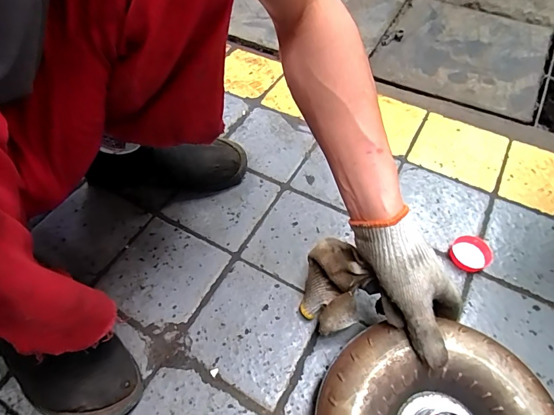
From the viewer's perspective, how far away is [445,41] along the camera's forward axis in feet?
3.044

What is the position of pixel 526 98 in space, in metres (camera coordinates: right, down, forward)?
(0.537, -0.236, 0.824)

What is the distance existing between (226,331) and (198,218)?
189mm

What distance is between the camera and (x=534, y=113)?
80.5 cm

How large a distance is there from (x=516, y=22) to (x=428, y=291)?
3.038ft

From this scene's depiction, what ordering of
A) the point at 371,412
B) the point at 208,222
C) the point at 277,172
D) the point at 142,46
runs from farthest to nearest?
the point at 277,172 → the point at 208,222 → the point at 371,412 → the point at 142,46

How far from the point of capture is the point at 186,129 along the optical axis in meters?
0.455

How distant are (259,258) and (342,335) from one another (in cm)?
15.8

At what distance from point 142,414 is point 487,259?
0.505 meters

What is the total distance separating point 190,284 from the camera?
0.532 meters

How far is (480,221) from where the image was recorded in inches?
23.59

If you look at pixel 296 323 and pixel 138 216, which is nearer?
pixel 296 323

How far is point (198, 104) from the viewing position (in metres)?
0.425

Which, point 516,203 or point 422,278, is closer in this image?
point 422,278

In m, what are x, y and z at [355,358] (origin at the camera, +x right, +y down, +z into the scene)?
(0.082, 0.158, 0.393)

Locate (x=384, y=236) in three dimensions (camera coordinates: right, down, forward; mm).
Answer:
(107, 29, 380)

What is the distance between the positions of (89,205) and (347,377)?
476 millimetres

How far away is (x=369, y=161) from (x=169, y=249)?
333mm

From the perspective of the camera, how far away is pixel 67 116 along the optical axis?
0.371 metres

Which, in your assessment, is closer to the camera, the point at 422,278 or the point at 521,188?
the point at 422,278

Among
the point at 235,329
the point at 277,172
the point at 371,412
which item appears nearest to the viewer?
the point at 371,412

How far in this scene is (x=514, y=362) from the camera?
1.240 feet

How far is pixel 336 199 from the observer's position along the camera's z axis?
62.2 cm
